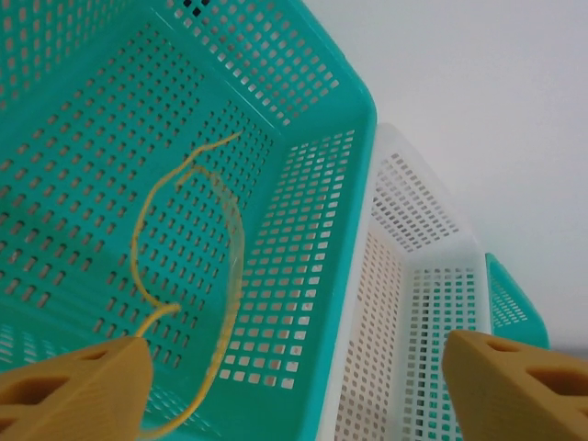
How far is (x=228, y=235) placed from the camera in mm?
326

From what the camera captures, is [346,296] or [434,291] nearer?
[346,296]

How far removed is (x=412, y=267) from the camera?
52.6 cm

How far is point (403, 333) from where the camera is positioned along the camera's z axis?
0.473 metres

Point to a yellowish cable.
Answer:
(238, 267)

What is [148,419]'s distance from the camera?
0.150 metres

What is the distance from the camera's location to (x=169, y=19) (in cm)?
33.4

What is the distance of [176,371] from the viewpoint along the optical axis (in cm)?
26.1

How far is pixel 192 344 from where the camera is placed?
27.4 centimetres

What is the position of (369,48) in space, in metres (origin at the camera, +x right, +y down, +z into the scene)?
(0.092, -0.197, 0.412)

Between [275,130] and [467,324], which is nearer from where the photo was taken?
[275,130]

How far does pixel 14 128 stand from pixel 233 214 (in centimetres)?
17.4

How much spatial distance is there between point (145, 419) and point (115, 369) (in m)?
0.088

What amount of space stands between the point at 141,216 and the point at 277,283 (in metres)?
0.117

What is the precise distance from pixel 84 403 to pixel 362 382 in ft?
1.244

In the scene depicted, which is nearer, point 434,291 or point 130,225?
point 130,225

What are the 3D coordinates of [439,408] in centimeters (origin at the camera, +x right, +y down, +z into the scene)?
(16.9, 21.5, 40.1)

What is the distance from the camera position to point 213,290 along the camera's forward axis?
300 mm
